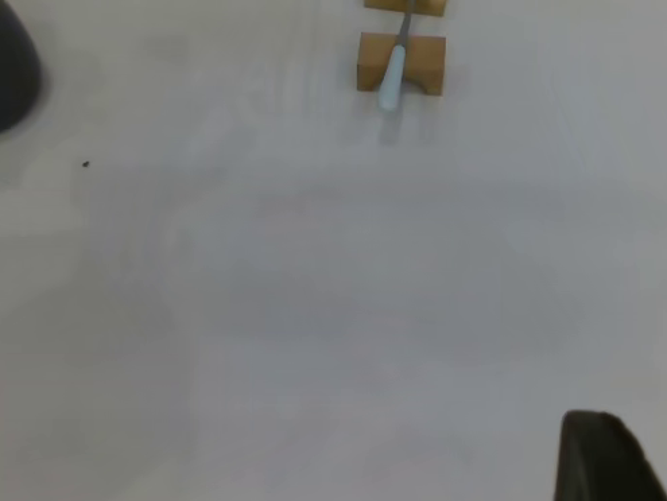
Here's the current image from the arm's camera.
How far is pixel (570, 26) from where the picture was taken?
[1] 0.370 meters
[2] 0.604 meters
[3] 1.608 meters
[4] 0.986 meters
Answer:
[2] 0.604 meters
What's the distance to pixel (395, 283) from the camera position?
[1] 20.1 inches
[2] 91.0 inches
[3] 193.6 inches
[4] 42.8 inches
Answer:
[1] 20.1 inches
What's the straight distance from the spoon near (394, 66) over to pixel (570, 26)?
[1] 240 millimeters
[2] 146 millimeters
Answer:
[2] 146 millimeters
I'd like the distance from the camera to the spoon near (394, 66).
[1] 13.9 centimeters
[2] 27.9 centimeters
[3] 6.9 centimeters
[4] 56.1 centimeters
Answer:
[4] 56.1 centimeters
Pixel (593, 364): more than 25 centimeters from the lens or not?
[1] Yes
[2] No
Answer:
[1] Yes
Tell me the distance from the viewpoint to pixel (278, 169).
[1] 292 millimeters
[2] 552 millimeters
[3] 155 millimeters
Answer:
[2] 552 millimeters
